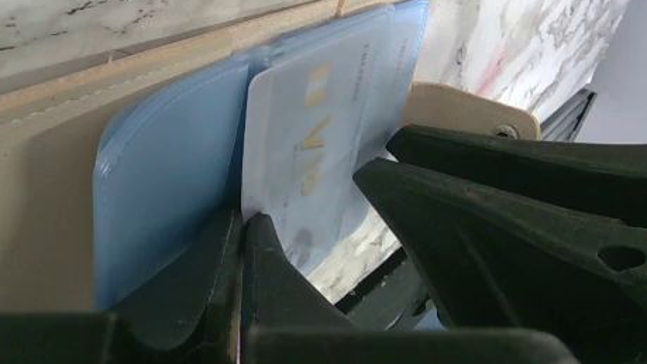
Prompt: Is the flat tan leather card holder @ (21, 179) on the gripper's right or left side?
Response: Left

